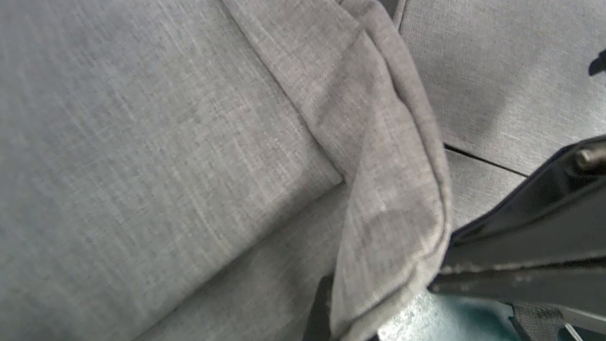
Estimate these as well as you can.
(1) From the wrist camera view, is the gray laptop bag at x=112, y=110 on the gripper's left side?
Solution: Yes.
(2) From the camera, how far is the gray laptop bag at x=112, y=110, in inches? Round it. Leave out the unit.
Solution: 3
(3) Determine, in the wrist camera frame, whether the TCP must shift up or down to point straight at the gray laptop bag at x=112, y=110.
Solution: up
